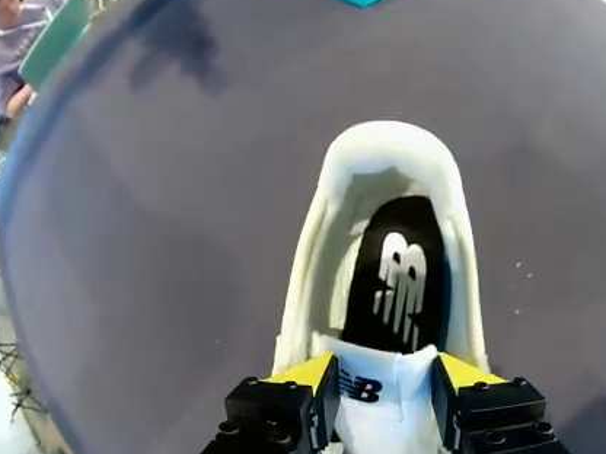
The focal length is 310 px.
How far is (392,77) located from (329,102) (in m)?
0.054

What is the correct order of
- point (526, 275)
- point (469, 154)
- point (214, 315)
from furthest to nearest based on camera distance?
1. point (214, 315)
2. point (469, 154)
3. point (526, 275)

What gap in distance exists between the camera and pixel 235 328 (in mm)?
209

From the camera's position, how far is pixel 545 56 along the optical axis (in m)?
0.189

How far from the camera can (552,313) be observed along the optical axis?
153 millimetres

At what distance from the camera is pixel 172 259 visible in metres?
0.233

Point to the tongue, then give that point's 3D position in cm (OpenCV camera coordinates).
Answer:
(376, 416), at (2.6, 7.7, 10.5)

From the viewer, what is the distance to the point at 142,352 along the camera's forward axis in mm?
227

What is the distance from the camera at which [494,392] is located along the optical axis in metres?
0.067

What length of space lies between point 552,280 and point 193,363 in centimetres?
27.5

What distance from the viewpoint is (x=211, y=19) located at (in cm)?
29.4

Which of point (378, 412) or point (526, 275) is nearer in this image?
point (378, 412)

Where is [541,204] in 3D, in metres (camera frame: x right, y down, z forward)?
(0.167, -0.019, 0.170)

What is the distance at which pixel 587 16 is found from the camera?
183 millimetres

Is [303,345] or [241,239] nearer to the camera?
[303,345]

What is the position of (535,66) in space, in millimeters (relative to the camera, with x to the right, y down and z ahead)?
(196, -154, 190)

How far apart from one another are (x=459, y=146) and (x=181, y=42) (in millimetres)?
325

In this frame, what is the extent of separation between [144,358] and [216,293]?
3.97 inches

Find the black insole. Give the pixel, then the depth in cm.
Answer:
[398,284], 14.6 cm
